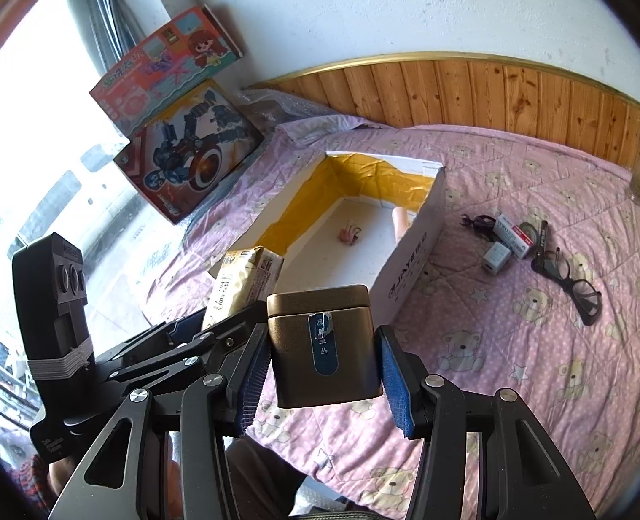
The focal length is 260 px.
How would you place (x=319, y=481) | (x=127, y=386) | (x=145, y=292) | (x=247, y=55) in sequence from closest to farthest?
(x=127, y=386)
(x=319, y=481)
(x=145, y=292)
(x=247, y=55)

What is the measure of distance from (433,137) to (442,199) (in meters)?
0.359

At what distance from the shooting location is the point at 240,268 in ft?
0.528

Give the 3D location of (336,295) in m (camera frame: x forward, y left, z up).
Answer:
(0.112, -0.007, -0.015)

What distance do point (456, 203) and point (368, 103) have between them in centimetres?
45.9

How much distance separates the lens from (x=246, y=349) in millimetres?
94

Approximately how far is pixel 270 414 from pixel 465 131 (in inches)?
30.20

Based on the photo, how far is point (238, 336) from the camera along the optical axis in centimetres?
13.5

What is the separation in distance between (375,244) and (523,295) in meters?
0.256

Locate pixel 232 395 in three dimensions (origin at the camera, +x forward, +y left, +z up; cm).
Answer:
(7.0, 2.7, -4.2)

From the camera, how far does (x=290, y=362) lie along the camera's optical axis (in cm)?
10.3

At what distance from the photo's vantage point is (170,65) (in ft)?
1.894

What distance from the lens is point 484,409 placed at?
0.060 m

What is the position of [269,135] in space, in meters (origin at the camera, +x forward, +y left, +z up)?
(0.836, 0.180, 0.443)

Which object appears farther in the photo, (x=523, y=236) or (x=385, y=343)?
(x=523, y=236)

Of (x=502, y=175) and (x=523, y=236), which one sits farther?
(x=502, y=175)

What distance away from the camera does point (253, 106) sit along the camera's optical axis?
0.784 metres

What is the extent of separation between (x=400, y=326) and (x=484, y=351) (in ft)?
0.395

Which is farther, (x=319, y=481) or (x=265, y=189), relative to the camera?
(x=265, y=189)

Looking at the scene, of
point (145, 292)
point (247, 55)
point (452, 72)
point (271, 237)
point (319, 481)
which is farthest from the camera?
point (247, 55)

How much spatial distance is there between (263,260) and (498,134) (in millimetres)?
695

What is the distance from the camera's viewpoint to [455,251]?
0.369m

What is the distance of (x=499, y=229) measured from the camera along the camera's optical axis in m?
0.332
